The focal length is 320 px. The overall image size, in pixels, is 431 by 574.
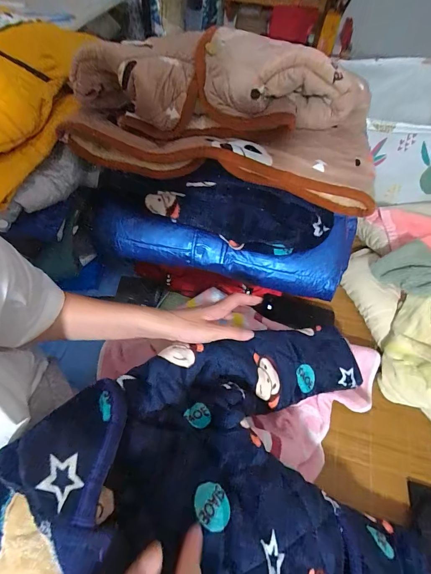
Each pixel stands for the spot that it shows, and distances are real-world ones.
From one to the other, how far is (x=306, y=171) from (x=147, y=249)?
1.019ft

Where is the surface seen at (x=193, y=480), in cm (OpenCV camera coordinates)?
(-2.2, 20.2, 33.1)

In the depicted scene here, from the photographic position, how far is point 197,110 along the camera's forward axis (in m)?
0.451

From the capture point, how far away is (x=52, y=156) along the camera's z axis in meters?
0.497

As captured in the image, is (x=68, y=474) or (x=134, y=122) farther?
(x=134, y=122)

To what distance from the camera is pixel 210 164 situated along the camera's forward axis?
47.6cm

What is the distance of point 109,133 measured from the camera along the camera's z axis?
0.483 meters

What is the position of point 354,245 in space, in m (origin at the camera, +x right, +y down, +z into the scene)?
(0.370, -0.110, 0.845)

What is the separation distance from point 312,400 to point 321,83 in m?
0.498

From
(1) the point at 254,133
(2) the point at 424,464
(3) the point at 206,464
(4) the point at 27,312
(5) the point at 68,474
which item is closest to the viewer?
(5) the point at 68,474

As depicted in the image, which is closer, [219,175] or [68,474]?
[68,474]

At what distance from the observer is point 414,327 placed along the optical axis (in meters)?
0.612

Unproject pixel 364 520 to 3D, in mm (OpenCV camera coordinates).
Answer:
(208, 326, 443)

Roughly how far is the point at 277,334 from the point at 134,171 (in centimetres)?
36.5

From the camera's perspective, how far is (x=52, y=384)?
419 mm

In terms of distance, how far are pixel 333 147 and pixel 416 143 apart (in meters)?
0.430

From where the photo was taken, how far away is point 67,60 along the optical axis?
497mm

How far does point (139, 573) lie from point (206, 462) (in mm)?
145

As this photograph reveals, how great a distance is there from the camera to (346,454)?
0.547 meters

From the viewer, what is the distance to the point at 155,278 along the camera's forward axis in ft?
2.268

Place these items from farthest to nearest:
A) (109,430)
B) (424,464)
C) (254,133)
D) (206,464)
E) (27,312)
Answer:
(424,464) → (254,133) → (27,312) → (206,464) → (109,430)

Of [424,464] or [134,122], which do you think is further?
[424,464]

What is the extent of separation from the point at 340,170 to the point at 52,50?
1.609 feet
